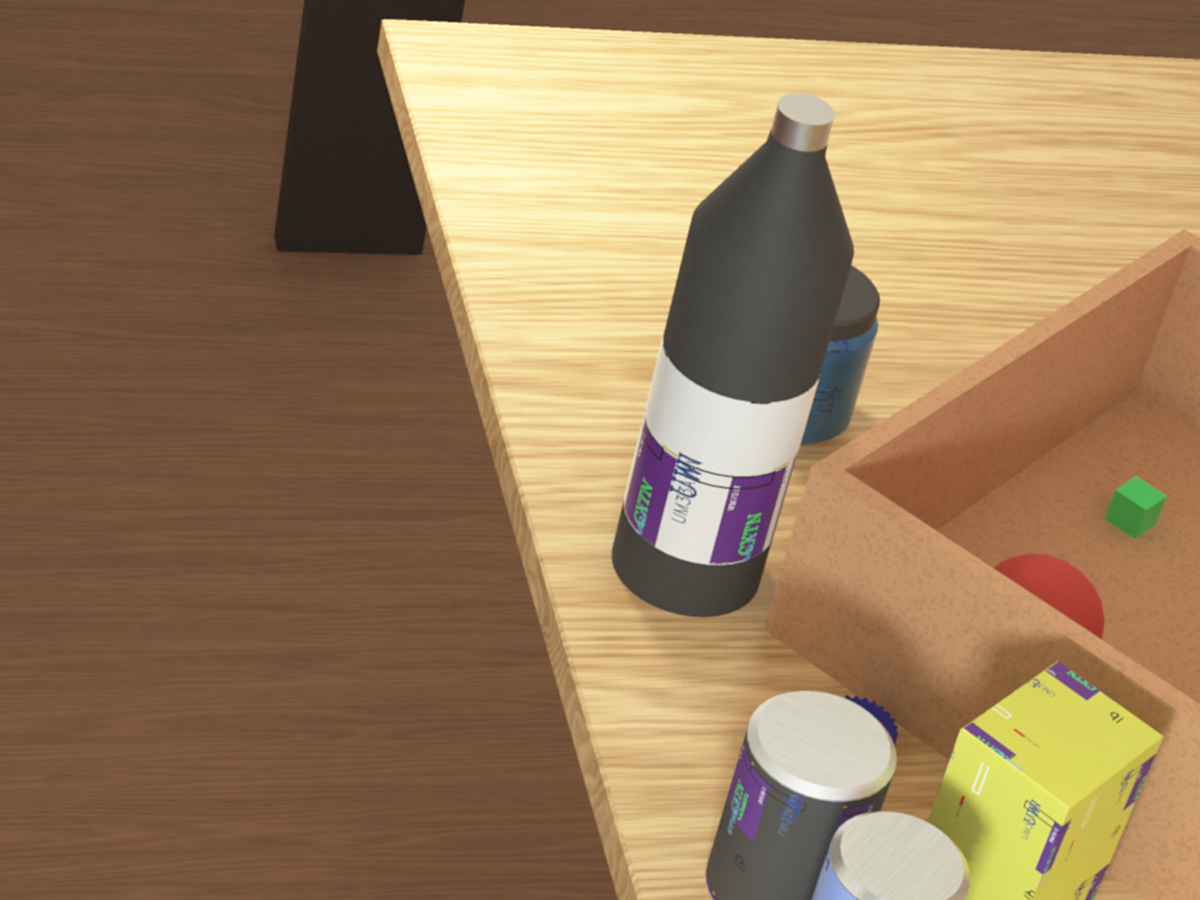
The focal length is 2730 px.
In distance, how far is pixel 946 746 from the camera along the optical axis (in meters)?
1.486

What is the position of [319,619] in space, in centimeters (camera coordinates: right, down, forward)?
(-29.7, 18.0, 289.2)

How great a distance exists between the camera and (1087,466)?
1720 millimetres

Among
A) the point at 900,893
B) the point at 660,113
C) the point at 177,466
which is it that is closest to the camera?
the point at 900,893

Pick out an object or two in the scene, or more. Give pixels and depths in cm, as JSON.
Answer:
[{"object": "block", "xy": [1135, 507], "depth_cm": 166.0}]

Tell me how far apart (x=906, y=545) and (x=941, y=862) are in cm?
24.0

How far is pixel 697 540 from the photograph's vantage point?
150.9 centimetres

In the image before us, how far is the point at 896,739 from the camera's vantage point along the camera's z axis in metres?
1.473

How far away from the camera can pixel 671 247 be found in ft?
6.021

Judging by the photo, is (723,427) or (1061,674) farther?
(723,427)

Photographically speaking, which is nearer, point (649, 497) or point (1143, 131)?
point (649, 497)

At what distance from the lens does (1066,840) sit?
51.54 inches

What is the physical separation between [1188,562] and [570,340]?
1.337ft

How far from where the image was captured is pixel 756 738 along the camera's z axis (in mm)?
1314

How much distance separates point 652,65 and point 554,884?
955mm

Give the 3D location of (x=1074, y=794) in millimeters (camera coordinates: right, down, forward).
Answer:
(225, 163, 1291)

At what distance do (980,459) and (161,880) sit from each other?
1.204 m

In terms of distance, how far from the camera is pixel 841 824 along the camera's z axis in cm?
130.8
